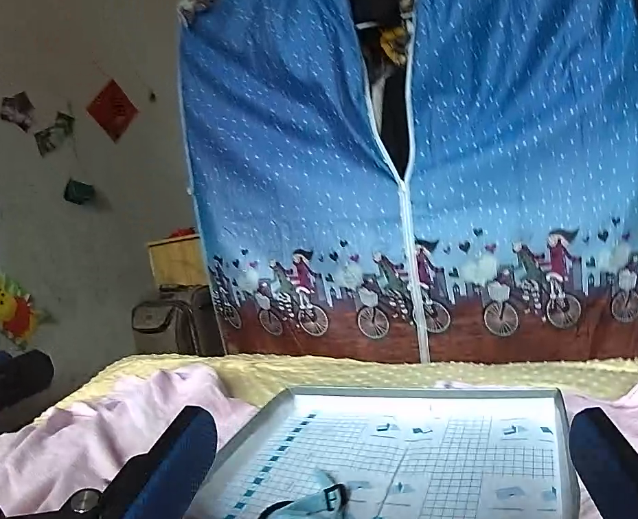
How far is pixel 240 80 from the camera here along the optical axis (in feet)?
4.328

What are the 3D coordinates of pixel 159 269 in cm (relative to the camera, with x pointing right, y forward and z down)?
(-72.4, 181.7, 3.7)

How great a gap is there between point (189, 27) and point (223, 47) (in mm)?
221

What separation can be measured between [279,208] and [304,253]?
158 millimetres

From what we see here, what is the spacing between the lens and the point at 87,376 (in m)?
2.088

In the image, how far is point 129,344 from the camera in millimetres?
2396

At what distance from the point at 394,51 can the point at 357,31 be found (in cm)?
13.0

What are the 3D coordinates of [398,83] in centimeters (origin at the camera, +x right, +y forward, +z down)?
(20.9, 111.3, -50.2)

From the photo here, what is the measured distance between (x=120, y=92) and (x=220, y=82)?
1580mm

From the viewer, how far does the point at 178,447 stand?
0.088 meters

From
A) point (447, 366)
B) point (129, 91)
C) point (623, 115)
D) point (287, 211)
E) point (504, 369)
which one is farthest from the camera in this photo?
point (129, 91)

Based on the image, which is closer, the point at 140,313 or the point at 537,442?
the point at 537,442

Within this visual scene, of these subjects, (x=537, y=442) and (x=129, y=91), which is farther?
(x=129, y=91)

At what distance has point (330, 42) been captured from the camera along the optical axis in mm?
1144

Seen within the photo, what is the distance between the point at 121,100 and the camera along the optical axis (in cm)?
247.8

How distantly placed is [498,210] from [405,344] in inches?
18.22

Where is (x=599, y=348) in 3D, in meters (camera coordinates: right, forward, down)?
(0.744, 0.934, 0.232)

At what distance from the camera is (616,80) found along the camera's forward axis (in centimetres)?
80.3

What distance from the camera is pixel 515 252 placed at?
0.984m

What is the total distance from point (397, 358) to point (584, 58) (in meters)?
0.999

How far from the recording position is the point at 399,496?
341 millimetres

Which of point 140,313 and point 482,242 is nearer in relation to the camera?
point 482,242

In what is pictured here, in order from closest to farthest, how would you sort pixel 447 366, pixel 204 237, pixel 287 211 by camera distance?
pixel 447 366 < pixel 287 211 < pixel 204 237
